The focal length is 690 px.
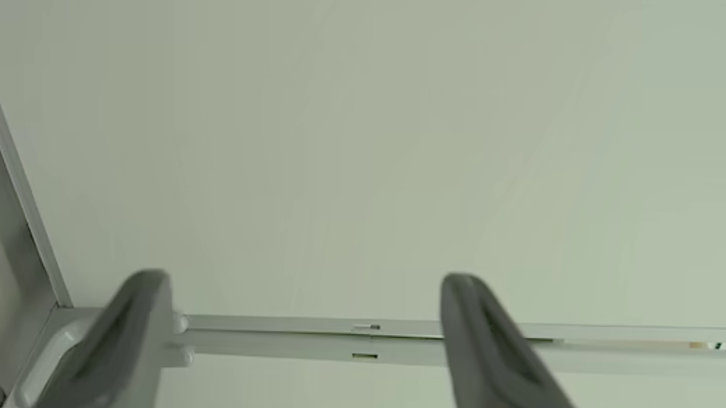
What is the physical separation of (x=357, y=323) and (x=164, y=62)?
418 mm

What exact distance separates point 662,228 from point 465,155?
0.242m

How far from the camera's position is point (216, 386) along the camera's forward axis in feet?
3.227

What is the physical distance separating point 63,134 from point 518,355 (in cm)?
75.0

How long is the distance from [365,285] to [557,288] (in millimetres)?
232

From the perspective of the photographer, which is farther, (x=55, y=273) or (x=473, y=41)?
(x=55, y=273)

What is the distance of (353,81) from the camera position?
0.709 m

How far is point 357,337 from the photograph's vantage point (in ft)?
3.043

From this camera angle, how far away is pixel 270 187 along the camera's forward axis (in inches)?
30.81

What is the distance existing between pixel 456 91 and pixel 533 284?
0.279m

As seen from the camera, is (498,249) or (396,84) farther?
(498,249)

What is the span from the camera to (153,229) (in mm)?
818

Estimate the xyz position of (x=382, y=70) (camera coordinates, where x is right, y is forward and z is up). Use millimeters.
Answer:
(19, 702, 131)

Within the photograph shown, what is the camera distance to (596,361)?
91.8cm

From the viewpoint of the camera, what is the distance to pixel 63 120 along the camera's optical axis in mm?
733

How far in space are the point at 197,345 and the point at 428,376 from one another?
0.325 metres

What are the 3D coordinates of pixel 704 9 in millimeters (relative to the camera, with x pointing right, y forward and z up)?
(303, 660, 173)

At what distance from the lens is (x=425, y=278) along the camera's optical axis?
855 millimetres

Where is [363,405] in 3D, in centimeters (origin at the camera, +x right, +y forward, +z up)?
(0.1, 99.9, -29.8)

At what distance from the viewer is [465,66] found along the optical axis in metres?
0.698
